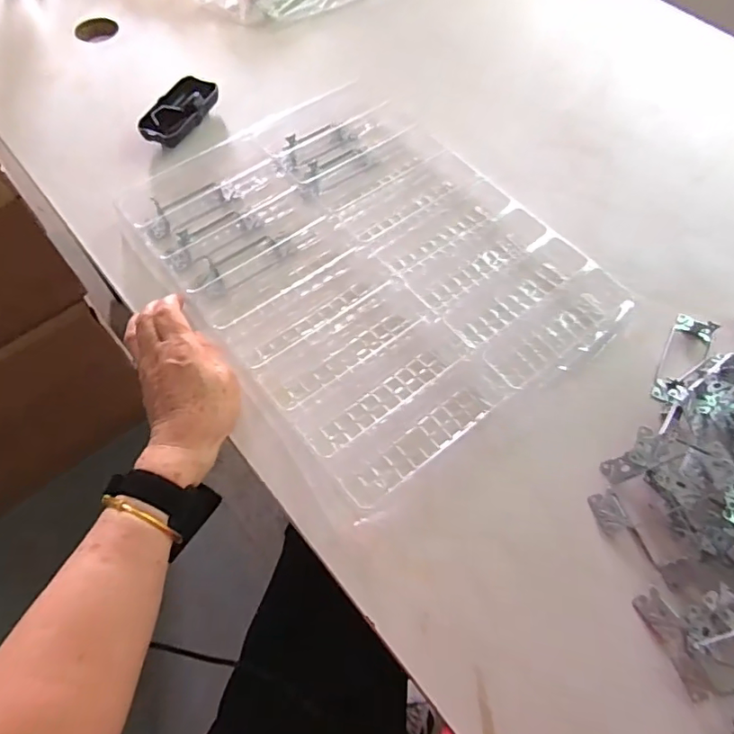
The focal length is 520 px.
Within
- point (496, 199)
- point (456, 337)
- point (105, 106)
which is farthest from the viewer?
point (105, 106)

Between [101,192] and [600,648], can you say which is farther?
[101,192]

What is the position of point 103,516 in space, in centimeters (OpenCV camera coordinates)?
(-19.6, 11.2, 39.0)

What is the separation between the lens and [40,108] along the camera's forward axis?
64.9cm

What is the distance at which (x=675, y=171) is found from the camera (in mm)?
642

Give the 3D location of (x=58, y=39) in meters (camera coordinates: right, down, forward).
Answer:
(-0.429, -0.455, 0.726)

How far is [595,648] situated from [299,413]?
0.957 ft

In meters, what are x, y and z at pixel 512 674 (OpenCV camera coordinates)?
(0.105, 0.221, 0.377)

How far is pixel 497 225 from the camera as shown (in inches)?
22.50

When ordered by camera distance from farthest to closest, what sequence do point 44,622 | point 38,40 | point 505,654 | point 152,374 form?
point 38,40, point 152,374, point 505,654, point 44,622

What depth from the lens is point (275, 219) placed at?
1.878ft

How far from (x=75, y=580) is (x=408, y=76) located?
67.8cm

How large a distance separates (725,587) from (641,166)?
1.598ft

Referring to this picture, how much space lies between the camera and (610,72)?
28.20 inches

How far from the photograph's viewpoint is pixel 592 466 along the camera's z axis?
1.460 feet

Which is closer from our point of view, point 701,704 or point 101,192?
point 701,704

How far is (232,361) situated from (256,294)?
93 mm

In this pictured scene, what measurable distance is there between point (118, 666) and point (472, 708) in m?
0.24

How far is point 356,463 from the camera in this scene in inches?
17.48

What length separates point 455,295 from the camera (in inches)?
20.57

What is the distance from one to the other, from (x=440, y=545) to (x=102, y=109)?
2.120 feet

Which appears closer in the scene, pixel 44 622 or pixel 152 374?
pixel 44 622

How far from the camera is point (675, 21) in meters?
0.79
